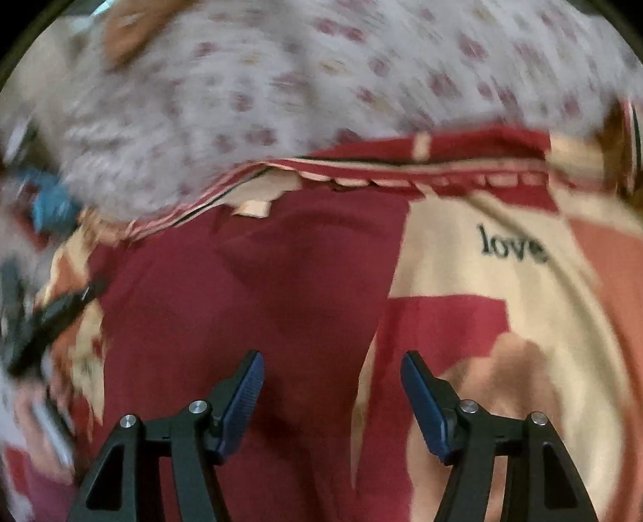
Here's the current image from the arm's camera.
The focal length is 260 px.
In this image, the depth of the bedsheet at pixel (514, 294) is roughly 126 mm.
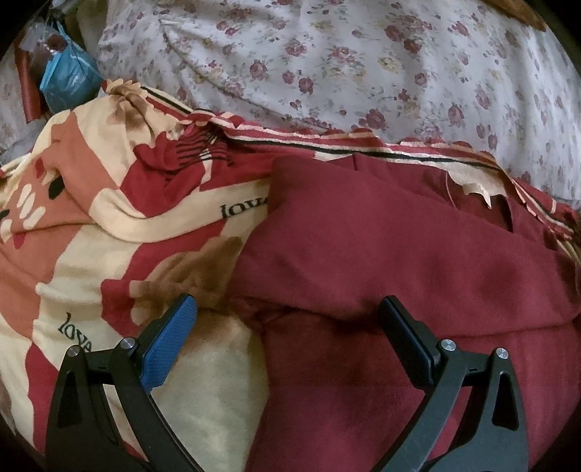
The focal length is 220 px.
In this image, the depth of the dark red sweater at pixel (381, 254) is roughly 131 mm.
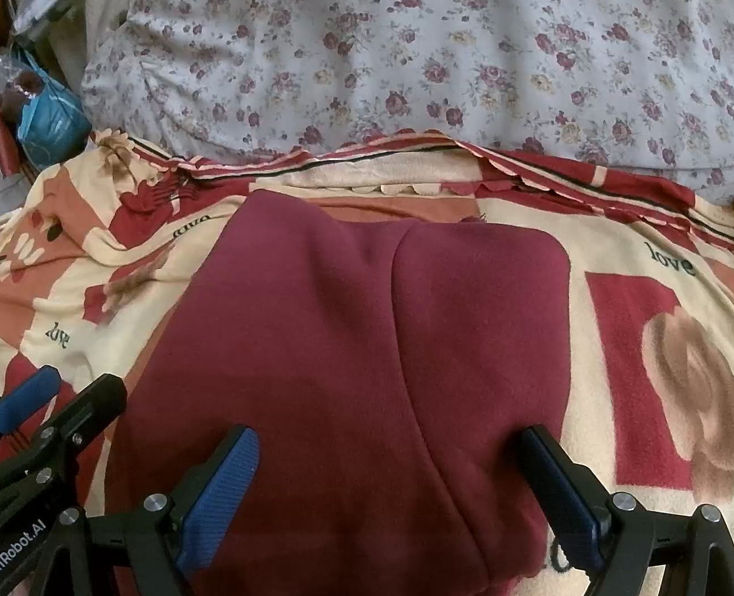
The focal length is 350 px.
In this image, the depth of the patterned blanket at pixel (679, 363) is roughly 150 mm.
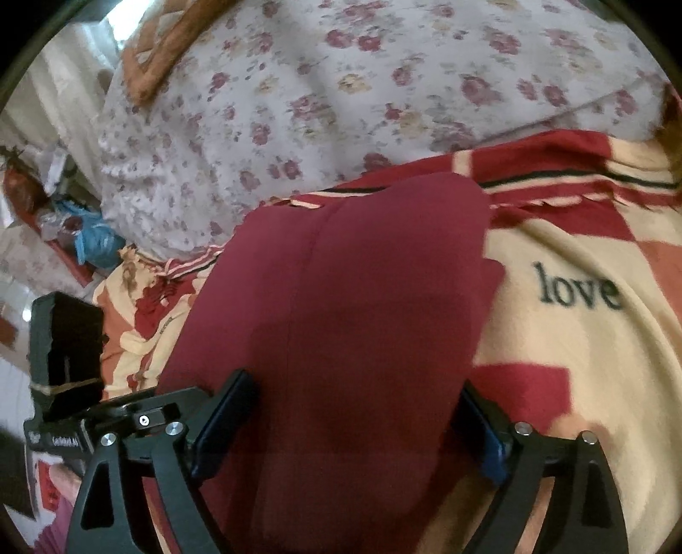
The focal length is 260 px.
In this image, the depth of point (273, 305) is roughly 128 mm.
